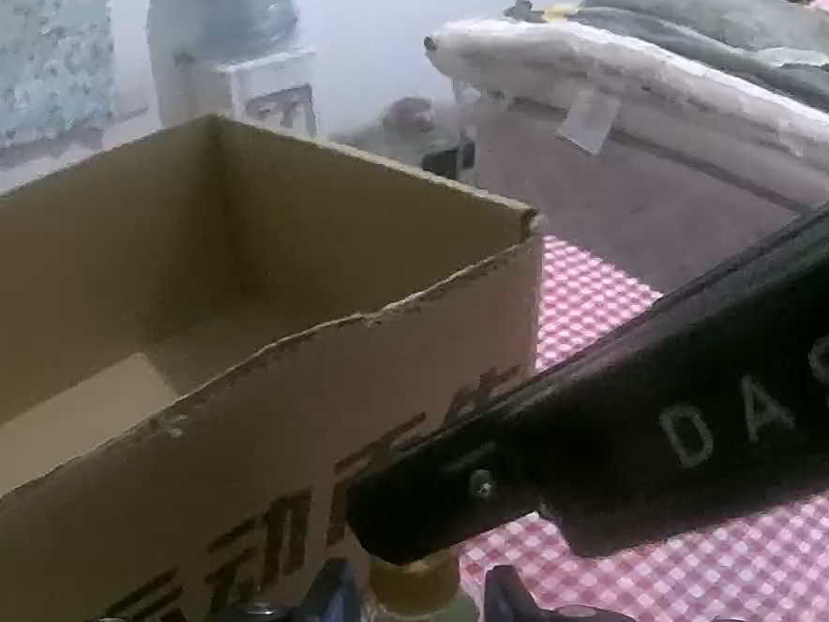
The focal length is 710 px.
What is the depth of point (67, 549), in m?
0.135
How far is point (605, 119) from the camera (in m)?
0.606
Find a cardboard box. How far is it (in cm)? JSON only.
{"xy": [141, 366], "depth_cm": 34.1}
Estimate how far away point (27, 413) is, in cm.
31.9
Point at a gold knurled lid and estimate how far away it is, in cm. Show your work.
Position in the image: (422, 585)
Opposite edges: (370, 589), (459, 579)
Apparent size = sqrt((459 - 370)^2 + (589 - 579)^2) = 90 px
Physical size: about 1.8 cm
Depth = focal length * physical size / apparent size = 710 * 1.8 / 90 = 14.2 cm
